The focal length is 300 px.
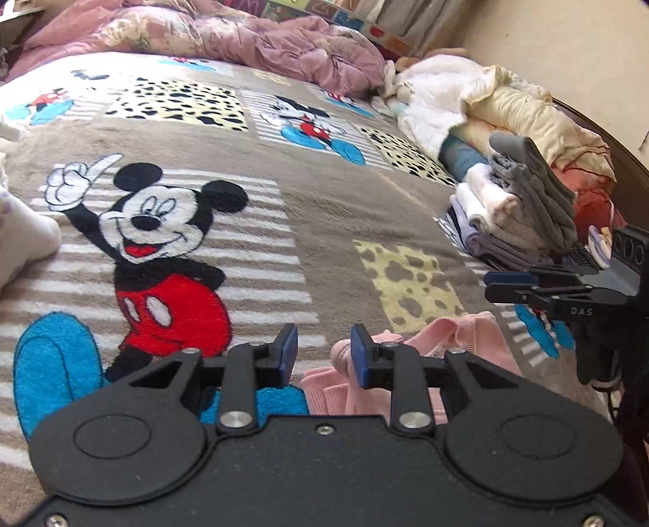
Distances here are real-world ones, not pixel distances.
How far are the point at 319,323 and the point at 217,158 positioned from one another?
10.92 inches

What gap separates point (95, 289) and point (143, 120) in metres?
0.357

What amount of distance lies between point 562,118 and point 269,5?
4.480 feet

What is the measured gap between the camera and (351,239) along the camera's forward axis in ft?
1.228

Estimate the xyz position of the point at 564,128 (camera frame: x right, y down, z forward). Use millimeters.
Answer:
(658, -366, 580)

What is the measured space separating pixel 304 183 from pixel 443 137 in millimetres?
665

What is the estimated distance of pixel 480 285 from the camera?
438 millimetres

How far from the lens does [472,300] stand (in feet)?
1.307

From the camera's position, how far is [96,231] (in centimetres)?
22.0

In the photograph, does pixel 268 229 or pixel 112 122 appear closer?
pixel 268 229

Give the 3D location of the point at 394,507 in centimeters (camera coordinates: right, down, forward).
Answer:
(1.1, 4.1, 3.6)

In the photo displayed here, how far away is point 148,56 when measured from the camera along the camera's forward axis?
711mm

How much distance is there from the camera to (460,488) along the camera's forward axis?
3.8 centimetres

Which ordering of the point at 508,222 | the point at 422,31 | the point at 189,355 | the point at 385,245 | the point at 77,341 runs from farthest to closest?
the point at 422,31
the point at 508,222
the point at 385,245
the point at 77,341
the point at 189,355

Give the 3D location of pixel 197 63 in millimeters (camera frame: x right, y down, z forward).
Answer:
(-430, -664, 787)

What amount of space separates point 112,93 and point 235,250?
1.683 feet

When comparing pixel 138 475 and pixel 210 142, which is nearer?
pixel 138 475

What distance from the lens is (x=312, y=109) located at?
0.779 metres

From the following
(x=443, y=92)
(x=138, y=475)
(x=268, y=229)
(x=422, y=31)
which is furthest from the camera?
(x=422, y=31)

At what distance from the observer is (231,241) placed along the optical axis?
0.930 ft

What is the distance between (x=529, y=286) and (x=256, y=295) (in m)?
0.265

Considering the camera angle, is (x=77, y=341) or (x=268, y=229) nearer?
(x=77, y=341)

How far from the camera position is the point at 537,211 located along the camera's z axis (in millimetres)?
459
